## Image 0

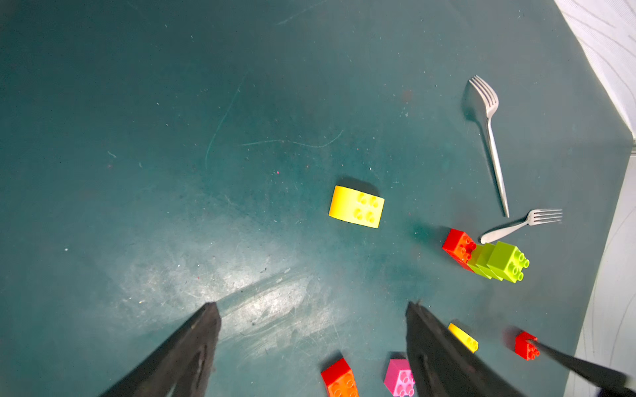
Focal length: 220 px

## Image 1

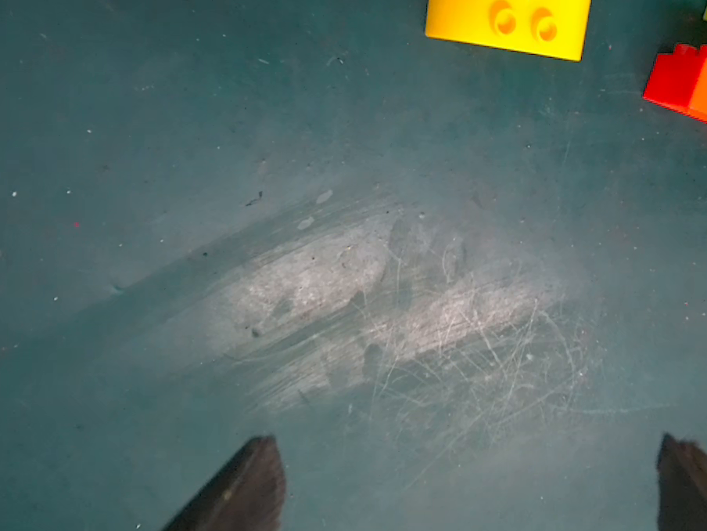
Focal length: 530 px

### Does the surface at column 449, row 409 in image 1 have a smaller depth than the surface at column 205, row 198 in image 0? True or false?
False

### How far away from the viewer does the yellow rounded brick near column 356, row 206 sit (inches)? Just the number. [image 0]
9.2

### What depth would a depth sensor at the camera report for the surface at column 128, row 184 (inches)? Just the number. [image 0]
6.8

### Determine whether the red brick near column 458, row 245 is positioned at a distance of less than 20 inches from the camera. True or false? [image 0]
True

